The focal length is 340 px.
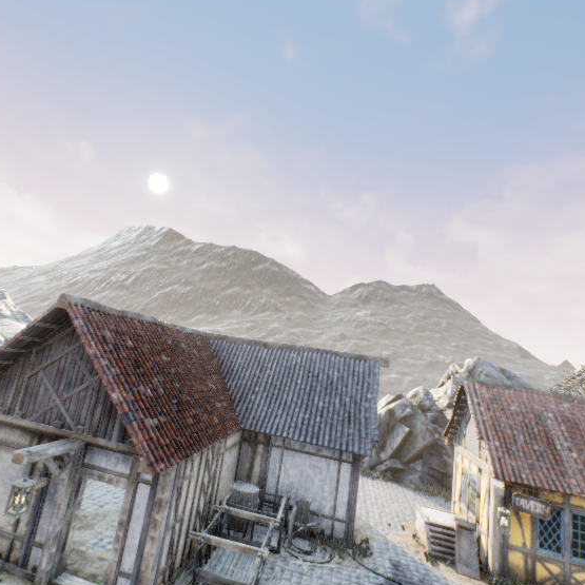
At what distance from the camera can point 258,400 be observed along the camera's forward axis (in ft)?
39.7

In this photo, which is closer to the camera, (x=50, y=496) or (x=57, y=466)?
(x=57, y=466)

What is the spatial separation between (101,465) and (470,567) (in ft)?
37.0

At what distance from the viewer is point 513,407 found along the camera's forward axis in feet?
41.2

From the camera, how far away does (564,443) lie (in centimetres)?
1140

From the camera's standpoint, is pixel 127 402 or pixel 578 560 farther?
pixel 578 560

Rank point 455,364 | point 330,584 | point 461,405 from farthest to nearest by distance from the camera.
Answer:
point 455,364
point 461,405
point 330,584

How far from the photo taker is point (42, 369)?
7687mm

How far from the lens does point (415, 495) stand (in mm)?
16802

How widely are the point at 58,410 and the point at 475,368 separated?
20.9m

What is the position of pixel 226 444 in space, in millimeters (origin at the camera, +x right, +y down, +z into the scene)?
(-2065, 4709, 10233)

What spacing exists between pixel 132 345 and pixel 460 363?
2008cm

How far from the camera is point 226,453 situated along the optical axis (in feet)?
34.2

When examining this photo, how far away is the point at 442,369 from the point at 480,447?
67249 mm

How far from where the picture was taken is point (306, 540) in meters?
10.6

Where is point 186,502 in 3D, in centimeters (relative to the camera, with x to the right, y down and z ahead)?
(-255, 502, 785)

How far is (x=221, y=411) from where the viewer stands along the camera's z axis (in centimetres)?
1065

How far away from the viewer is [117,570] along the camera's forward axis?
6654 millimetres

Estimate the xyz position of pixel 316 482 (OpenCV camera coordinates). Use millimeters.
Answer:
(787, 6447, 11373)

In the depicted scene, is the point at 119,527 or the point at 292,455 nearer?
the point at 119,527

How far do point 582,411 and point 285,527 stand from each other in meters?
11.2

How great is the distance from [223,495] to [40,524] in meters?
5.09

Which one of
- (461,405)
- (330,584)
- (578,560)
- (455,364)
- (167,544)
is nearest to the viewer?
(167,544)
